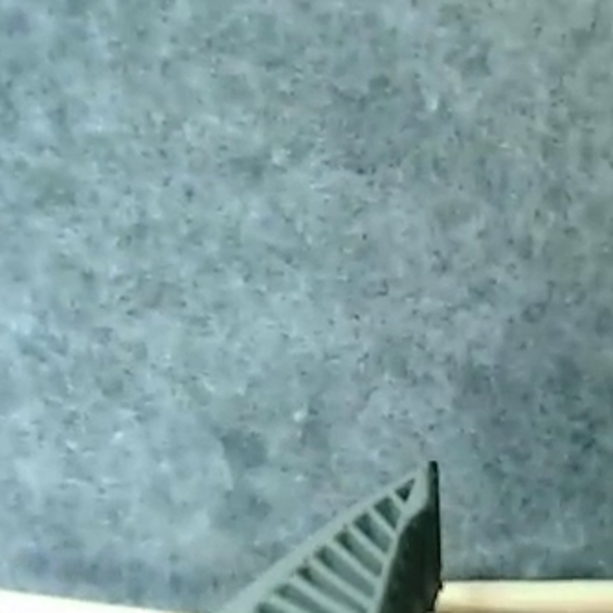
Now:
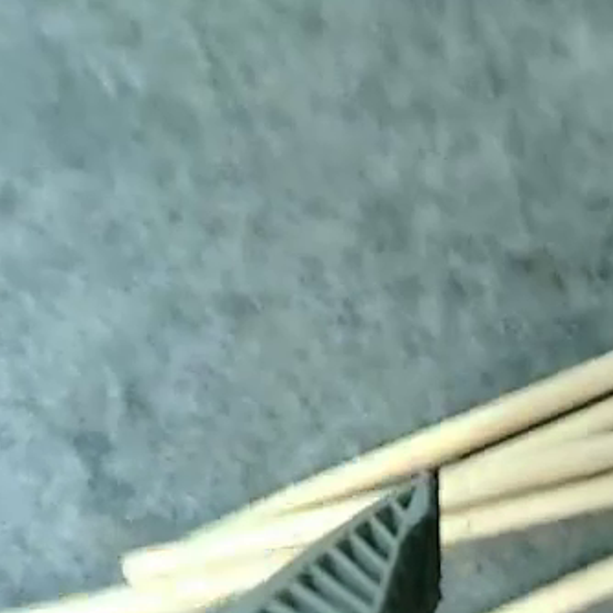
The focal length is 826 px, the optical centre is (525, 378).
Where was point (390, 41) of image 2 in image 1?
out of view
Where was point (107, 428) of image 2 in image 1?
[267, 443]
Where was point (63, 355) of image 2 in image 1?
[253, 350]
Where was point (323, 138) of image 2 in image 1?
out of view
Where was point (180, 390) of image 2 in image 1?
[368, 436]
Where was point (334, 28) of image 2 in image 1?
out of view
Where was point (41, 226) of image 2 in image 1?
[291, 210]
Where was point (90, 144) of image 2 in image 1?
[389, 151]
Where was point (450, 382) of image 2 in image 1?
out of view
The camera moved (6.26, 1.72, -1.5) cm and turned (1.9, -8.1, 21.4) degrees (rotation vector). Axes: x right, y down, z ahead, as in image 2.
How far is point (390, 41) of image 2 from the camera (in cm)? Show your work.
In image 1: out of view, so can't triangulate
Depth by eye ≈ 13.7 cm
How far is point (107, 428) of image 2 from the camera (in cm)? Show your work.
In image 1: (267, 443)
Lens distortion: small
Without the rotation = (267, 443) rotated by (-1.9, 8.1, -21.4) degrees = (432, 534)
Shift in x = 432 − 107 = 325 px
Pixels from centre = 432 − 525 = -93 px
Depth = (focal length × move right − pixels from centre × move ahead) ÷ shift = (826 × 6.26 − (-93) × (-1.5)) ÷ 325 = (5170.76 − 139.5) ÷ 325 = 5031.26 ÷ 325 = 15.5 cm
